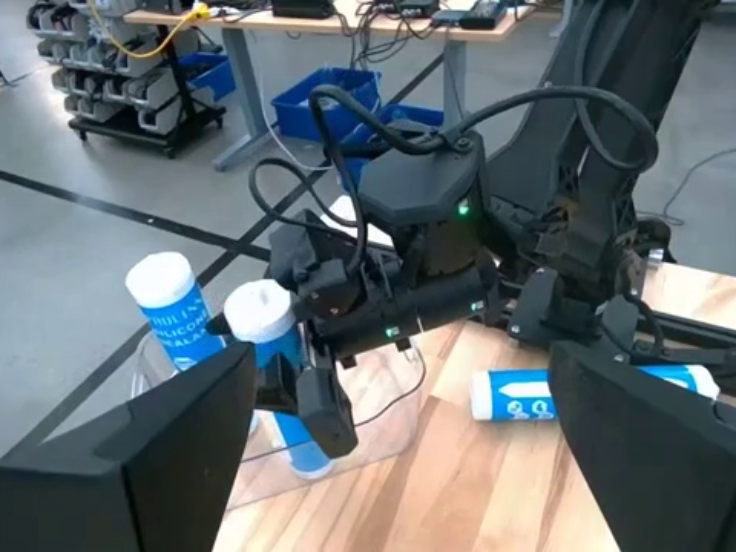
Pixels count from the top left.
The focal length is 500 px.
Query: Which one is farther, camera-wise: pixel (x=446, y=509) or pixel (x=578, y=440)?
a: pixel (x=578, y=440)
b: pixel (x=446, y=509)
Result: b
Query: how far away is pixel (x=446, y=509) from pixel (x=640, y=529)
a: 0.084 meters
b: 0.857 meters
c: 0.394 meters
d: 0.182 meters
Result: c
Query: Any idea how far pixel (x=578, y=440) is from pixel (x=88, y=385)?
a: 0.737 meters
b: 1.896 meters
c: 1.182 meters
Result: b
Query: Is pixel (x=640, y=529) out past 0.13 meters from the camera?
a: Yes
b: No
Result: b
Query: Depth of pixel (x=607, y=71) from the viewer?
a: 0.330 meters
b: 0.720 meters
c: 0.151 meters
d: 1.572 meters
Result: a
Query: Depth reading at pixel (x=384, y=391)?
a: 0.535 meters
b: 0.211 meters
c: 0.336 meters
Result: a
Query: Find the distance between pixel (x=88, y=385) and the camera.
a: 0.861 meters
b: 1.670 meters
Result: b
